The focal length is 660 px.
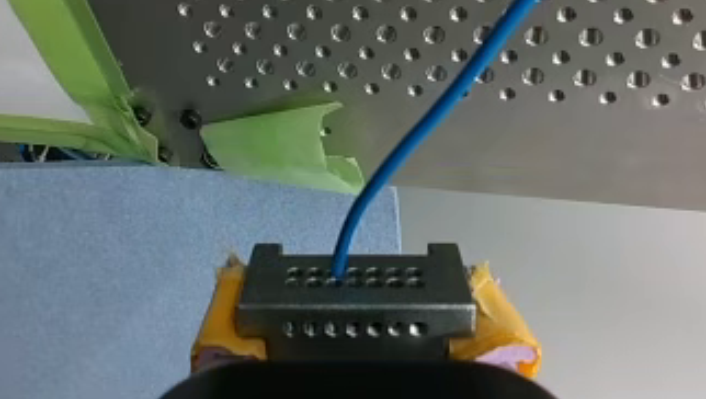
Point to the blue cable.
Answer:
(468, 82)

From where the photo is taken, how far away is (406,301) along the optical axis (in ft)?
0.370

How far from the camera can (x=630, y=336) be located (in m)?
0.481

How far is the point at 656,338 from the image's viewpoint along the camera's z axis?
0.475 metres

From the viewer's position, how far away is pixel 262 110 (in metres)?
0.332

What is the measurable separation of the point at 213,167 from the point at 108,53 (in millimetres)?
83

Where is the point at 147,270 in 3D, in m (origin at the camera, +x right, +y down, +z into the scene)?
(-0.141, 0.049, 0.452)

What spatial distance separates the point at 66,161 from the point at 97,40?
10.9 centimetres

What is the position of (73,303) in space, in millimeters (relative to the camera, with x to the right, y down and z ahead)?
(-204, 76, 480)

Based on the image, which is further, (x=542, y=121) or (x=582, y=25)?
(x=542, y=121)

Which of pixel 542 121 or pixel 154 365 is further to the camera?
pixel 154 365

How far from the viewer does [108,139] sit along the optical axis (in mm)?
388

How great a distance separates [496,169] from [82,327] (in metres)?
0.344

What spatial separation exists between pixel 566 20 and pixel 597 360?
35.6cm

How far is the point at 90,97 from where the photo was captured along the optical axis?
35.7 centimetres

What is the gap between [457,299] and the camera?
0.373 feet

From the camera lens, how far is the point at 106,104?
0.357 metres
